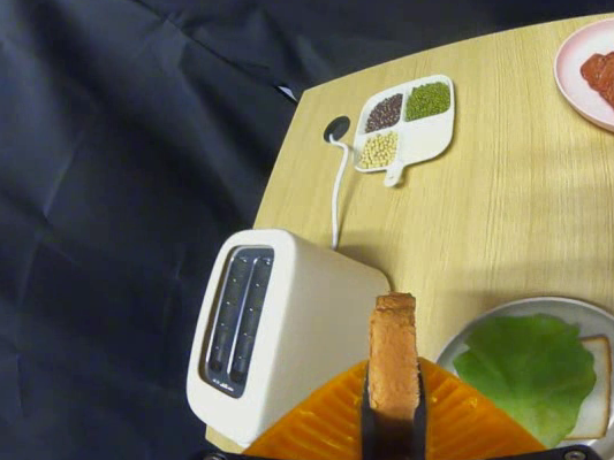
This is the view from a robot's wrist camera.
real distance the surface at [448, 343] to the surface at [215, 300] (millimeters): 218
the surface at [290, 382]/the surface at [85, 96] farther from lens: surface at [85, 96]
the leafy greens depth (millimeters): 240
